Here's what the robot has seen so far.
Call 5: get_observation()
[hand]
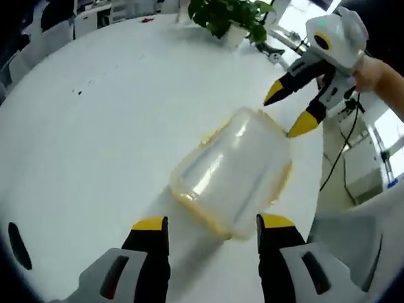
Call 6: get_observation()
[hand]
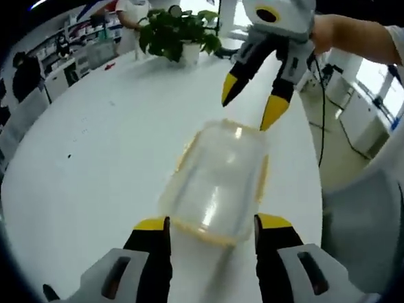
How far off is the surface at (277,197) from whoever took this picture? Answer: 23.0 cm
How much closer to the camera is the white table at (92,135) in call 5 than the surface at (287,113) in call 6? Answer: 19.4 cm
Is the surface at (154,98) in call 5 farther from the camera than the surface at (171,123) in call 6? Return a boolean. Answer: False
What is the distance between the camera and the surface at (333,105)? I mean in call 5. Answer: 12.0 cm
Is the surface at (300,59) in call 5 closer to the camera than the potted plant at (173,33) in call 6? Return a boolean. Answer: True
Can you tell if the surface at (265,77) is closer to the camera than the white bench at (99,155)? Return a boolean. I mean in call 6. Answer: False
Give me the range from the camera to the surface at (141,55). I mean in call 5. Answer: 33.4 cm
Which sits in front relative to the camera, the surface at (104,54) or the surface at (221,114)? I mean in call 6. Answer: The surface at (221,114)
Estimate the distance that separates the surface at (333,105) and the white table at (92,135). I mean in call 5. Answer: 36.4 cm
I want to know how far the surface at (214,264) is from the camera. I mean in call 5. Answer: 15.9 cm
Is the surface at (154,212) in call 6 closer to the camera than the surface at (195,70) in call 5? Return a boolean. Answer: True
